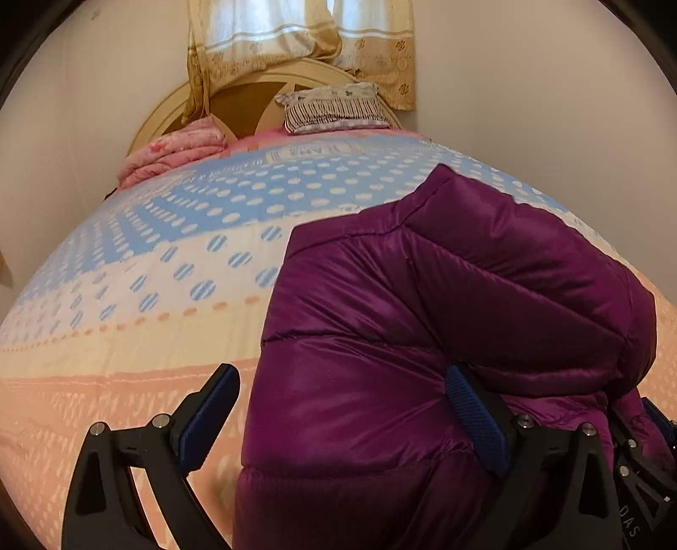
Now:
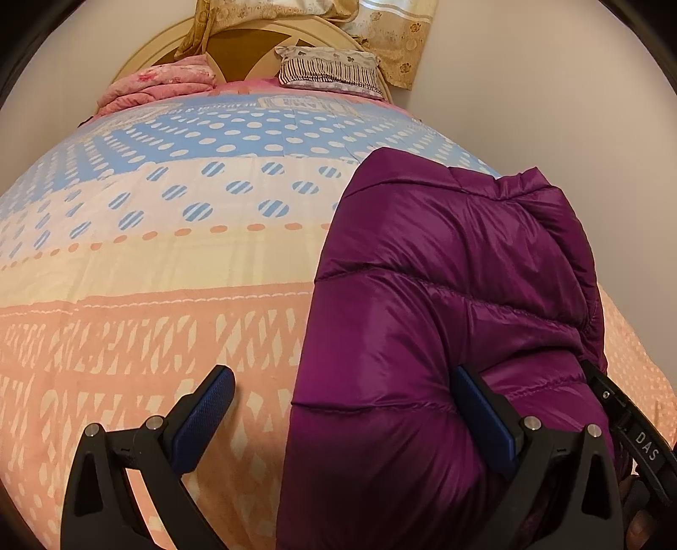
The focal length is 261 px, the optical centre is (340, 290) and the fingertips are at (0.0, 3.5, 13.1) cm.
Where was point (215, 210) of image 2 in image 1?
[218, 287]
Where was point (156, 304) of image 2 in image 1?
[169, 379]
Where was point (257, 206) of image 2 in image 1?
[255, 277]
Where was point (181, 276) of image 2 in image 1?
[188, 353]
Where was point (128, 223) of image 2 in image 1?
[146, 305]
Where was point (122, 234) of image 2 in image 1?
[142, 316]
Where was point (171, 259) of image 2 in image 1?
[181, 338]
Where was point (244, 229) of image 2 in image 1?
[242, 303]
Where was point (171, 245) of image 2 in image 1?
[180, 325]
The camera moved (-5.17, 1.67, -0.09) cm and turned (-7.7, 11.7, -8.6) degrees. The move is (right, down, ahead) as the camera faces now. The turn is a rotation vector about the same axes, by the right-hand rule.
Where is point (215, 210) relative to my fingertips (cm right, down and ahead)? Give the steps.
Match in image 1: (218, 287)
Lens distortion: large, but it mostly cancels out here
Corrected for the turn = (218, 287) rotated by (7.7, -11.7, 8.6) degrees = (147, 223)
Shift in x = 147 − 215 = -68 px
Pixels from centre = 147 − 340 = -193 px
Depth = (focal length × move right − pixels from centre × move ahead) / shift = (261 × (-5.17) − (-193) × (-0.09)) / (-68) = (-1349.37 − 17.37) / (-68) = -1366.74 / (-68) = 20.1 cm
Right of the camera ≈ -10.9 cm
Down from the camera ≈ -6.9 cm
From the fingertips = (right, down, depth) − fingertips = (-10.9, -6.9, 20.1) − (0.0, 3.5, 13.1) = (-10.9, -10.4, 7.0) cm
Would the fingertips close on that exact spot? no
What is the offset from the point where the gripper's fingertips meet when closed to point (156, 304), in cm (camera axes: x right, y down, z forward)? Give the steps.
Match in image 1: (169, 379)
Lens distortion: too large to triangulate
Depth by eye ≈ 13.7 cm
Right of the camera ≈ -11.8 cm
Down from the camera ≈ 0.9 cm
From the fingertips = (right, down, depth) − fingertips = (-11.8, 0.9, 13.7) − (0.0, 3.5, 13.1) = (-11.8, -2.6, 0.6) cm
Would the fingertips close on that exact spot? no
